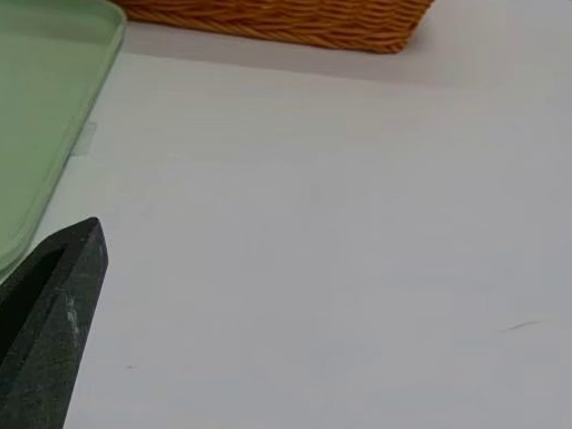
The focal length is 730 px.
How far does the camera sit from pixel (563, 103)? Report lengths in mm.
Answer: The camera is 454 millimeters from pixel (563, 103).
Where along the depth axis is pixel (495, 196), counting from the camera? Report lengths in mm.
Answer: About 360 millimeters.
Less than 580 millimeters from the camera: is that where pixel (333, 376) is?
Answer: Yes
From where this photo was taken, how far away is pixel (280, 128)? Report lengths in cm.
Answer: It's 39.0 centimeters away.
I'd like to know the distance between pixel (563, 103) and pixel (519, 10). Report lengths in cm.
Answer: Close to 15.6 centimeters.
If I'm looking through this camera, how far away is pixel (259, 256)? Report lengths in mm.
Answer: 304 millimeters.
